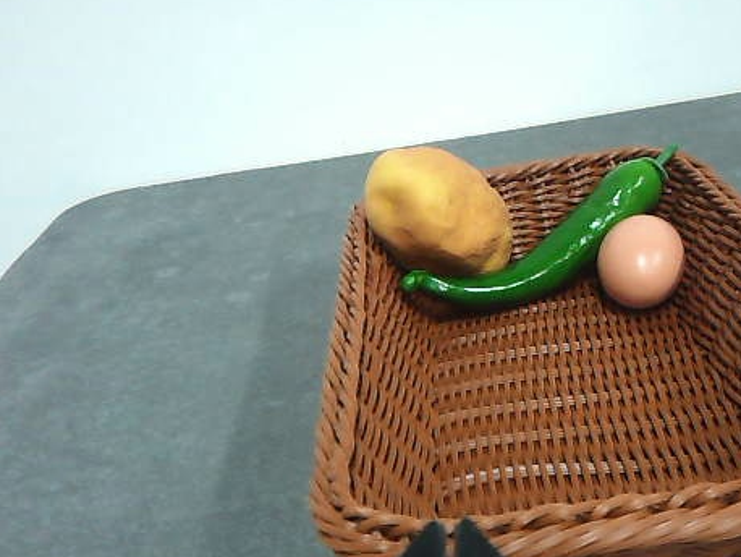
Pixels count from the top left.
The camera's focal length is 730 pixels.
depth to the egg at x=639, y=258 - 0.36 m
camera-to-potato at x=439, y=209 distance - 0.36 m
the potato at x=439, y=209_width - 0.08 m
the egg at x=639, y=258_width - 0.04 m
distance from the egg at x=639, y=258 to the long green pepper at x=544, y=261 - 0.05 m
